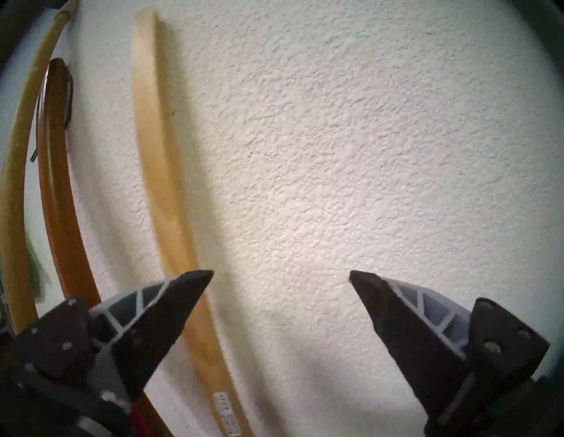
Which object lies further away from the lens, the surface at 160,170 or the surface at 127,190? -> surface at 127,190
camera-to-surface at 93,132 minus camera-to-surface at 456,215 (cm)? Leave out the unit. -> 4.9
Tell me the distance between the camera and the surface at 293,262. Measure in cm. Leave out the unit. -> 15.4
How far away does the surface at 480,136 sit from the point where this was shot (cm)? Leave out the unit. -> 11.4
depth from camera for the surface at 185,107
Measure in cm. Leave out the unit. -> 15.2
